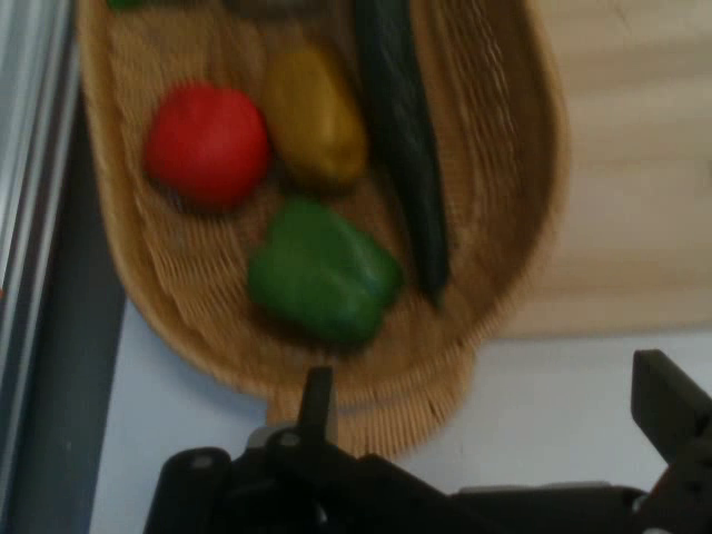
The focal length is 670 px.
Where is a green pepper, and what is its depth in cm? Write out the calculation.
Position in the image: (323, 278)
Opposite edges: (265, 241), (385, 313)
Size in pixels = sqrt((385 - 265)^2 + (313 - 241)^2) = 140 px
True size ≈ 8.2 cm
Depth = focal length * true size / size in pixels = 670 * 8.2 / 140 = 39.2 cm
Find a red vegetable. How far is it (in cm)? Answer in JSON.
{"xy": [207, 141], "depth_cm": 39.5}
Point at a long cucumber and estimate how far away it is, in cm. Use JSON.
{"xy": [406, 144], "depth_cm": 38.5}
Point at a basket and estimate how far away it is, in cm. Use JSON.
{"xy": [223, 355], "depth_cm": 40.3}
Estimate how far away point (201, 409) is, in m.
0.43
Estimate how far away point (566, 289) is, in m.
0.40
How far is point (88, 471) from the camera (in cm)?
46.1
